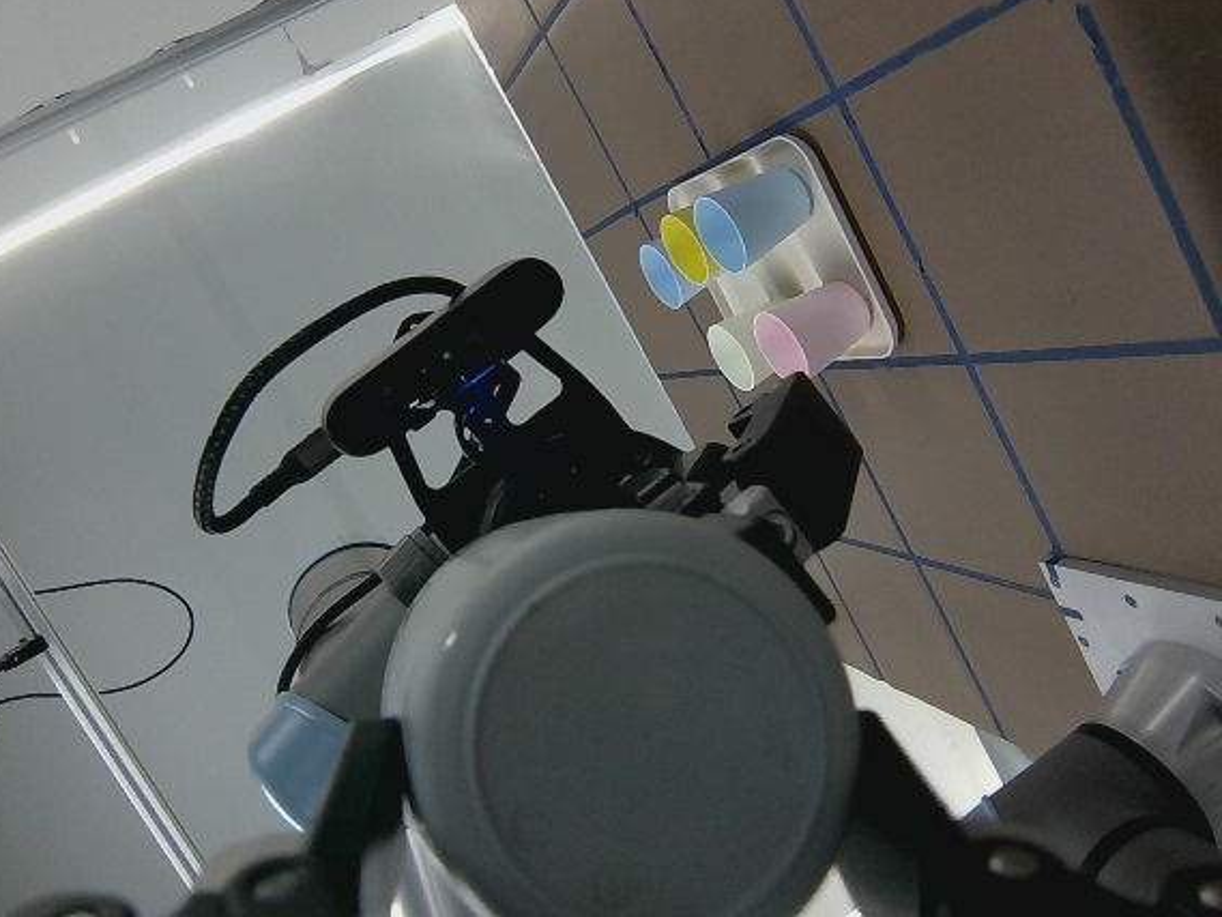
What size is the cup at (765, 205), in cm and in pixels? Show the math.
True span ~ 10.0 cm
Opposite edges: (705, 243), (803, 182)
Apparent span = sqrt((803 - 705)**2 + (243 - 182)**2) = 115 px
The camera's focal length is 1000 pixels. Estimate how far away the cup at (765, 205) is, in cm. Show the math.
Depth = focal length * true span / apparent span = 1000 * 10.0 / 115 = 87.0 cm
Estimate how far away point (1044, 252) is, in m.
0.675
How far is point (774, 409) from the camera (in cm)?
24.7
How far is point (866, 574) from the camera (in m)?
1.205
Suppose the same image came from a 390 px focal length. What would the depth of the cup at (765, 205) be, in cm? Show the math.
Depth = focal length * true span / apparent span = 390 * 10.0 / 115 = 33.9 cm
